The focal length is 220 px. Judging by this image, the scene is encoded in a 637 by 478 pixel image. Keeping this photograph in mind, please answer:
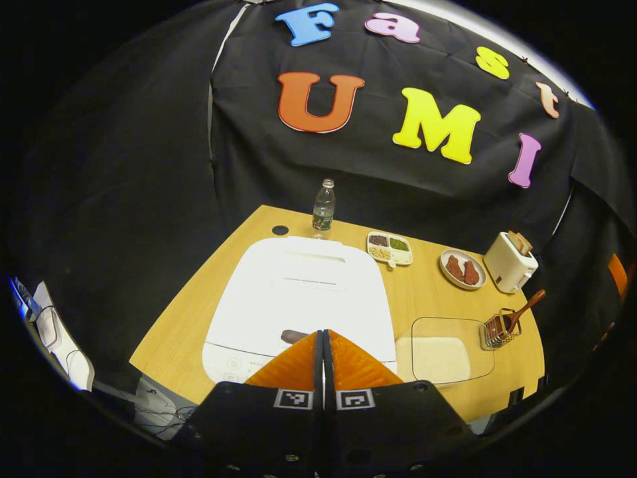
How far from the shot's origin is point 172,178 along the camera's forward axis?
23.79 inches

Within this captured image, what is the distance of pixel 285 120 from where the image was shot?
2.112ft

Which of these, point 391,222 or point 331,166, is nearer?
point 331,166

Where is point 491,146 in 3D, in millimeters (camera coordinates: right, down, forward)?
(681, -429, 551)

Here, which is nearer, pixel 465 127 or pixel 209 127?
pixel 465 127

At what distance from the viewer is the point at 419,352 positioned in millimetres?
325

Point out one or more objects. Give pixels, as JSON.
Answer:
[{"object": "white rice cooker", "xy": [300, 292]}]

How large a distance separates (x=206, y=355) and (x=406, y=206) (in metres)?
0.81

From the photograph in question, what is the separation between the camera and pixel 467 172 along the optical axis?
0.64m

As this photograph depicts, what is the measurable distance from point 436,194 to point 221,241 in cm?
98.3

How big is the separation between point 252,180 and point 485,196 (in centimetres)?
96.6

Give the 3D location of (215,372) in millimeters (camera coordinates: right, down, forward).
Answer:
(-99, 140, 143)

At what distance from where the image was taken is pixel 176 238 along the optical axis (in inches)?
27.88

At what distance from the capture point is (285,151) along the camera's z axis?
28.00 inches

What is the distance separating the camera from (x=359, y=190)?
0.76 meters

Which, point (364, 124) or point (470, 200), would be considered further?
point (470, 200)

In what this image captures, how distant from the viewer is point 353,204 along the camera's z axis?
0.80 metres

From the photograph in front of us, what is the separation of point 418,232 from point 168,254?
1038 mm
